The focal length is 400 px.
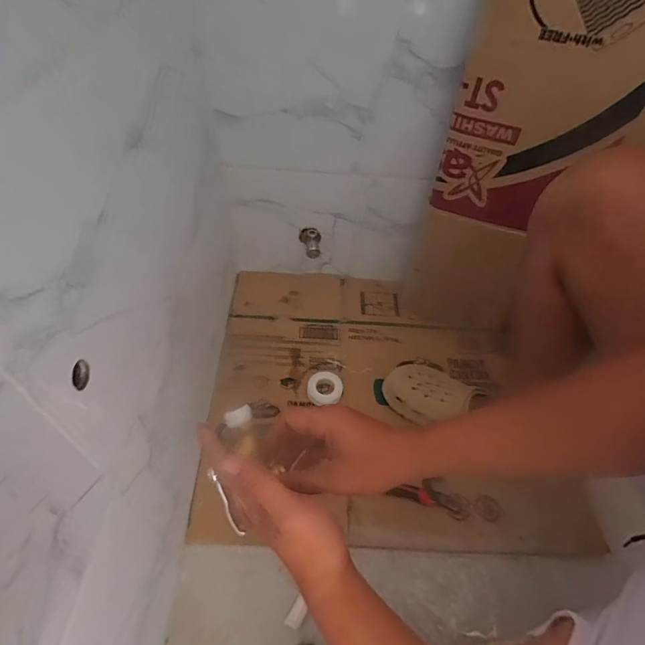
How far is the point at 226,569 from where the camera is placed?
1.899ft

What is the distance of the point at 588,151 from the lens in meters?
0.591

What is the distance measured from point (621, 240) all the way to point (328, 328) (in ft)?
1.921

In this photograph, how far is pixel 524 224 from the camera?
69.0 centimetres

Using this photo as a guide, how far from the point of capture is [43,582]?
0.285m

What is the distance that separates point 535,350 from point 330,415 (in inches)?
12.36

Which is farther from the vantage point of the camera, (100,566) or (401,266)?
(401,266)

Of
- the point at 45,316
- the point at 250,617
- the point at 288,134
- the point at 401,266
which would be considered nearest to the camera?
the point at 45,316

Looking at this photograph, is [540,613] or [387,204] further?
[387,204]

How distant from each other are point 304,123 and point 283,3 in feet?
0.555

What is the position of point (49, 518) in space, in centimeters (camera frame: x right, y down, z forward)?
(-19.8, 14.2, 29.1)

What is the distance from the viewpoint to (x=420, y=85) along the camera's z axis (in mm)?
667

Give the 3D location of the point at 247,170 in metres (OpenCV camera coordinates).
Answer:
(-0.143, -0.291, 0.764)

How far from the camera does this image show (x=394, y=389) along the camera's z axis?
0.750 m

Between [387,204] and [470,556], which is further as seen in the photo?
[387,204]

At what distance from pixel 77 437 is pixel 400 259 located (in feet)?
2.521

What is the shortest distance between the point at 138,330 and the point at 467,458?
1.140 feet

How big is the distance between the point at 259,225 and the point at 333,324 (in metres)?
0.272

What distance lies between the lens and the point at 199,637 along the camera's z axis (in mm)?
529

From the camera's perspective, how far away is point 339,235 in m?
0.904

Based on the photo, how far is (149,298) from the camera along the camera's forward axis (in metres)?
0.450

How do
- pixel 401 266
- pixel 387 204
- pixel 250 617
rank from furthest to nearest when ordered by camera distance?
pixel 401 266, pixel 387 204, pixel 250 617

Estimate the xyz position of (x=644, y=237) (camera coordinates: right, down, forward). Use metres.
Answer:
(0.307, -0.081, 0.381)
